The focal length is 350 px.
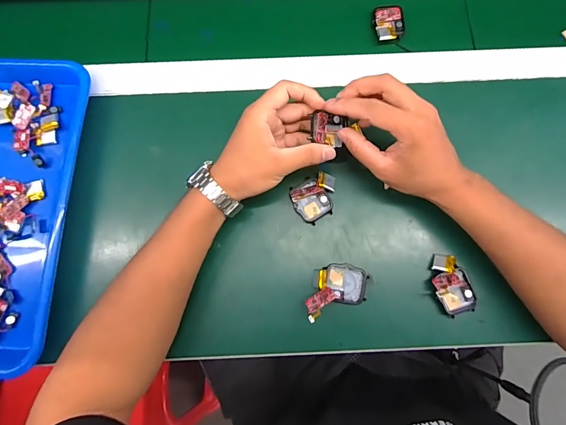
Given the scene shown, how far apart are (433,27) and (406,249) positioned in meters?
0.278

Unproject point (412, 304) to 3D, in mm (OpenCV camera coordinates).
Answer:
(141, 97, 371)

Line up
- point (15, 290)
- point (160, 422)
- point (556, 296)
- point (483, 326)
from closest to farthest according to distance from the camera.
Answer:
point (556, 296)
point (483, 326)
point (15, 290)
point (160, 422)

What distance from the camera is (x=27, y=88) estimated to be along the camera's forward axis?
422 millimetres

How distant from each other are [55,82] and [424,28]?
451 millimetres

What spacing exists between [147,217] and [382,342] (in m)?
0.287

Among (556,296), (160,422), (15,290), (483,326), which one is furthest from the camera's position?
(160,422)

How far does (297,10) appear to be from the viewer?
0.426 m

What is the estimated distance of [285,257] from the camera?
1.270ft

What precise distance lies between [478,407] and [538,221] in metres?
0.198

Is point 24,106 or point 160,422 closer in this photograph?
point 24,106

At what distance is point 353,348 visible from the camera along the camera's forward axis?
0.369 meters

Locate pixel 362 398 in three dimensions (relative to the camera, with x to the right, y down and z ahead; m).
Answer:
(0.091, 0.205, 0.400)

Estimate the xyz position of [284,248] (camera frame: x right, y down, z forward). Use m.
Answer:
(0.003, 0.038, 0.388)

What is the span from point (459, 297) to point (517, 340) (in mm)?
67

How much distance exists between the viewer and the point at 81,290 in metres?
0.408

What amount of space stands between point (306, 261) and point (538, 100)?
1.079ft

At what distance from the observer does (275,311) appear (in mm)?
381

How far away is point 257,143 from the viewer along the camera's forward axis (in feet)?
1.042

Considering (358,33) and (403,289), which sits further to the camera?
(358,33)

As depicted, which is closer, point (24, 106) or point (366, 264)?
point (366, 264)

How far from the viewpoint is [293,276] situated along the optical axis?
0.384 metres

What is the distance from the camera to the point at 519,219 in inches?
12.02
